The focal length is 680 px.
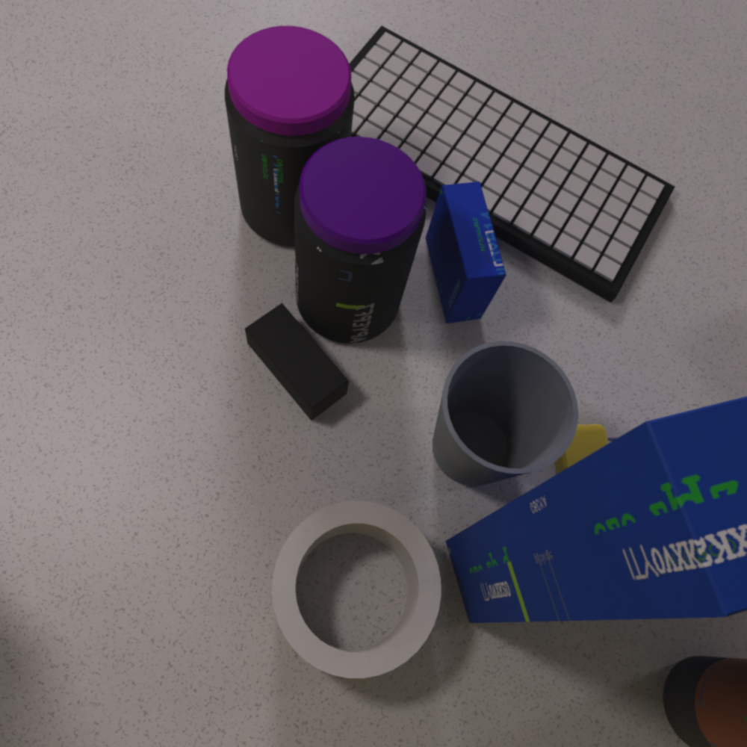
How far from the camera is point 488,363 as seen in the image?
0.445 meters

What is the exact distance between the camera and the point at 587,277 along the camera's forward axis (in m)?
0.553

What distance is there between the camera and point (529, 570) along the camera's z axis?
0.325m

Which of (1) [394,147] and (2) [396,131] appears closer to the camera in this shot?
(1) [394,147]

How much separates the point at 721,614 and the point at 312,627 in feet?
1.043

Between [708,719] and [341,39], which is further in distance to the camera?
[341,39]

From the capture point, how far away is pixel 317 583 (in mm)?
464

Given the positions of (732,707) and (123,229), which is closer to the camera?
(732,707)

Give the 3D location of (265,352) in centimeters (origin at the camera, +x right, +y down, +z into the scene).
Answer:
(-7.7, -1.5, 48.6)

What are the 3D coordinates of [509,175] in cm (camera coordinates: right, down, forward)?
(11.4, -16.6, 57.6)

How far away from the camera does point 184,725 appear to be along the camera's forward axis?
1.400ft

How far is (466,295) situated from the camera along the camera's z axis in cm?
49.7

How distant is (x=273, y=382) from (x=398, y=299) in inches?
4.39

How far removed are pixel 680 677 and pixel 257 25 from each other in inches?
24.79

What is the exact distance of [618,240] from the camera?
1.859 feet

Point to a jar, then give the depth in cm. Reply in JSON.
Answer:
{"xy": [355, 237], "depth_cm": 39.0}

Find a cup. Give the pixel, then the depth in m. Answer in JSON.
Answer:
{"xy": [503, 414], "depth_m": 0.499}

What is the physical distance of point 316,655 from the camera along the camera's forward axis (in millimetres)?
404

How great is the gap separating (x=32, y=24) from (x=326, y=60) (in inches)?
13.28
